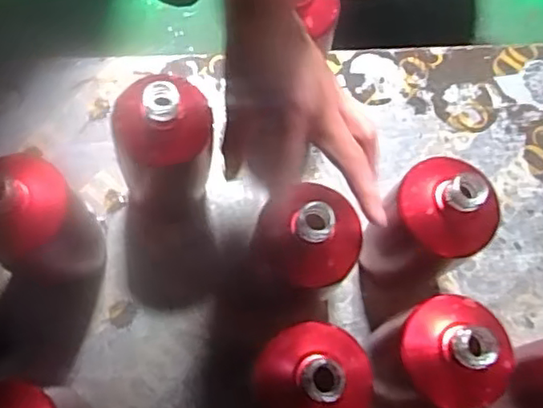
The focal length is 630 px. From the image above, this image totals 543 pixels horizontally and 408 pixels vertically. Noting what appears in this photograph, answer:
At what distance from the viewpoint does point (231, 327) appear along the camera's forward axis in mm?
617

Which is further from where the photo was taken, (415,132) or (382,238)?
(415,132)

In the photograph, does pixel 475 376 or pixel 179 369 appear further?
pixel 179 369

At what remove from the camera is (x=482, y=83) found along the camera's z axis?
721 mm

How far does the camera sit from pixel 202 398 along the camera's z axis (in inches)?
23.36

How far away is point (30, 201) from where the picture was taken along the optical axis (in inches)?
17.40

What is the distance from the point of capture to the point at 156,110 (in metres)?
0.46

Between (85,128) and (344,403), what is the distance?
15.81 inches

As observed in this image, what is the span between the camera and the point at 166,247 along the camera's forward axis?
2.057ft

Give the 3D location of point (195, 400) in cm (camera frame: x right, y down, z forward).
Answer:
(-7.1, 17.9, 59.3)

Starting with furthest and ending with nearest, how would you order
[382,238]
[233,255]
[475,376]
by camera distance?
[233,255] → [382,238] → [475,376]

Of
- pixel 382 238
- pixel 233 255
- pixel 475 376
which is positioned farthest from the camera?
pixel 233 255

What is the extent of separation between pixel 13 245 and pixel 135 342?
0.19 m

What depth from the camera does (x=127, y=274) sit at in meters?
0.62

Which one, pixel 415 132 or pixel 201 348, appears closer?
pixel 201 348

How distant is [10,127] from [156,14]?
0.916ft

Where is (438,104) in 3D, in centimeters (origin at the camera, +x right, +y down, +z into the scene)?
(18.7, -11.3, 70.7)

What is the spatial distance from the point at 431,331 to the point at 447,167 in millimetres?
125

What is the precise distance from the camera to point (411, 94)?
0.71m

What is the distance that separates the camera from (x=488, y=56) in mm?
731

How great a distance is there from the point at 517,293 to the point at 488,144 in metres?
0.16

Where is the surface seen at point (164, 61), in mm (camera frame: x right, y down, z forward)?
(-121, -159, 687)

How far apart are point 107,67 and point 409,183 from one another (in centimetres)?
37.2
